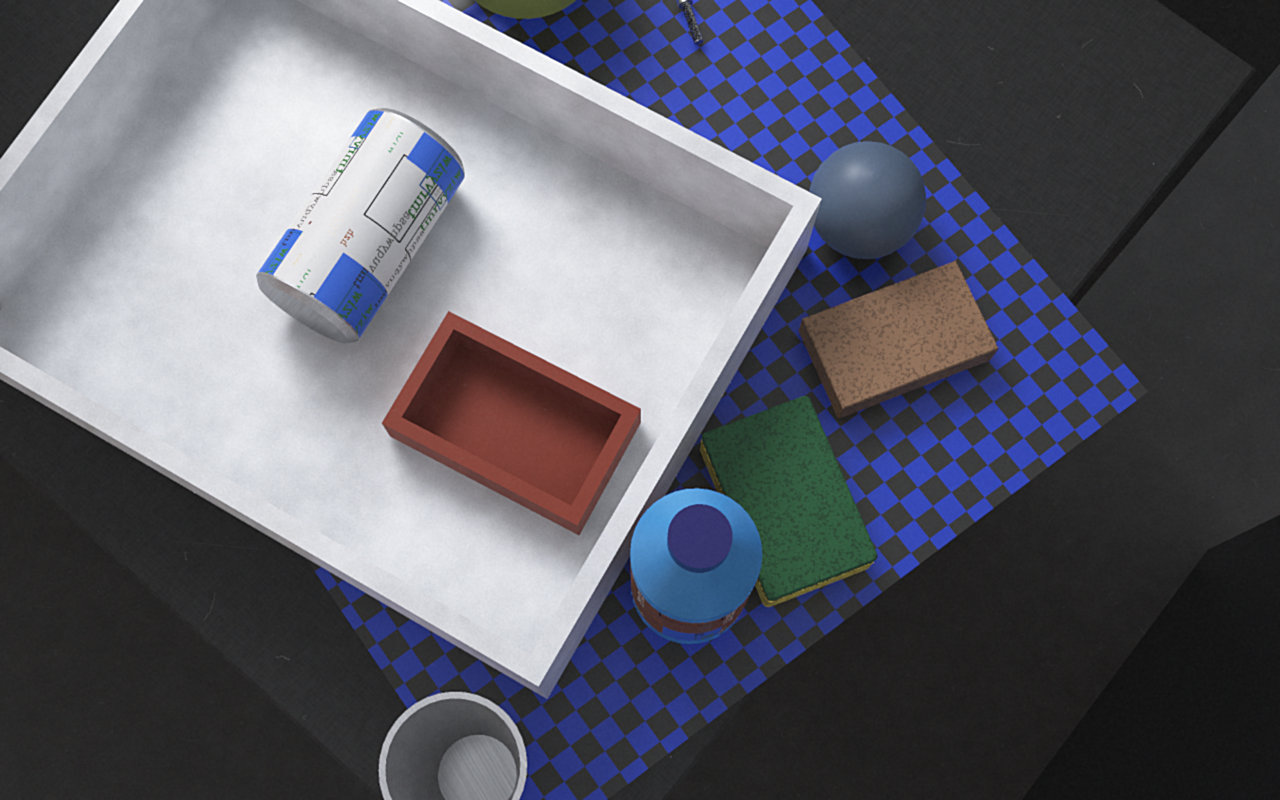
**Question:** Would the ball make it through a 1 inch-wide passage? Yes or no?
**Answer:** No.

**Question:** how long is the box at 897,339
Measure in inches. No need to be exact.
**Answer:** I make the box at 897,339 about 4 inches.

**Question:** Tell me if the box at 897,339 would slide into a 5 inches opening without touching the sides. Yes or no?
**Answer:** Yes.

